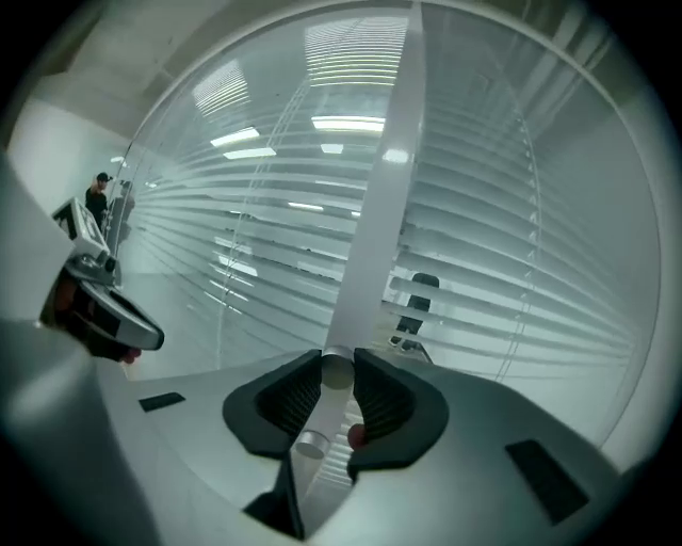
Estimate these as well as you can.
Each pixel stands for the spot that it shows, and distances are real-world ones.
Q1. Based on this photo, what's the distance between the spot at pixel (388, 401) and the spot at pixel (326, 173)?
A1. Approximately 8.0 in.

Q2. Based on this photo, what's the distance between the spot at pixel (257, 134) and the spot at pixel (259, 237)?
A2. Approximately 6.9 in.

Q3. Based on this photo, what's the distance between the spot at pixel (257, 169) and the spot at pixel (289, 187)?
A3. Approximately 2.8 in.

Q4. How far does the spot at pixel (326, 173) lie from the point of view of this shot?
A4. It's 6.5 in away.

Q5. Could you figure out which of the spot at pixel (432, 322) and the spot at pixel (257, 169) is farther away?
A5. I think the spot at pixel (257, 169).

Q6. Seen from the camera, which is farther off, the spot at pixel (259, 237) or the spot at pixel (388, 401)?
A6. Probably the spot at pixel (259, 237).

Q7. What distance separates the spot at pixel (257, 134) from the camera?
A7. Around 7.5 in.

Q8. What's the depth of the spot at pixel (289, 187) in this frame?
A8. Roughly 7.0 in from the viewpoint.

